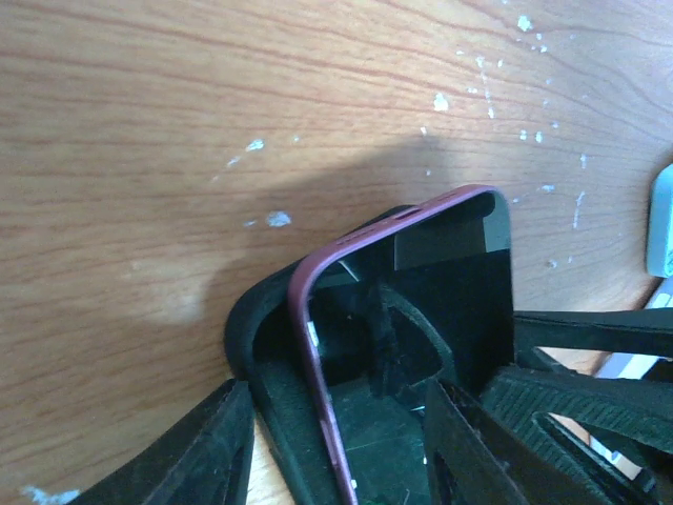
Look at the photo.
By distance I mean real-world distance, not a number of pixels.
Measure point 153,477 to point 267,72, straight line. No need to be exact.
0.08 meters
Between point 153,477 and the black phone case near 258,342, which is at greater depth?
the black phone case near 258,342
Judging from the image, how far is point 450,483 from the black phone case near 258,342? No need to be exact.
0.05 meters
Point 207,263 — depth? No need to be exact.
0.09 meters
